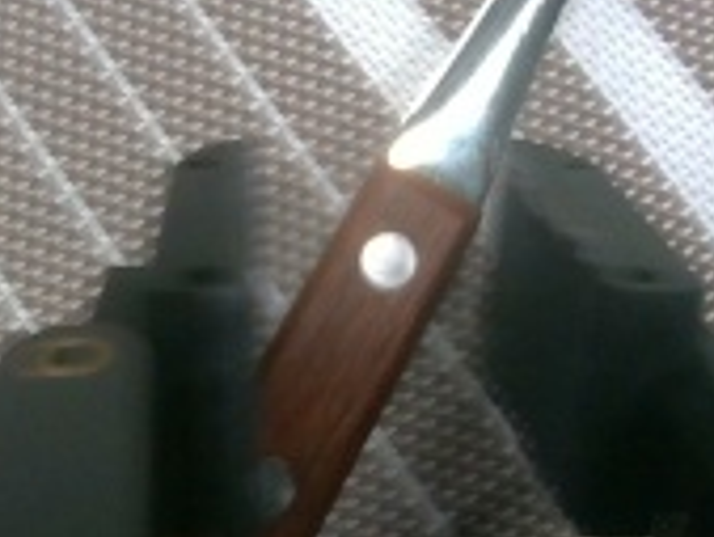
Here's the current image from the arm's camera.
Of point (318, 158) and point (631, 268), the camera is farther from point (318, 158).
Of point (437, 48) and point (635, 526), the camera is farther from point (437, 48).
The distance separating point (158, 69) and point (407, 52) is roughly 30 millimeters.
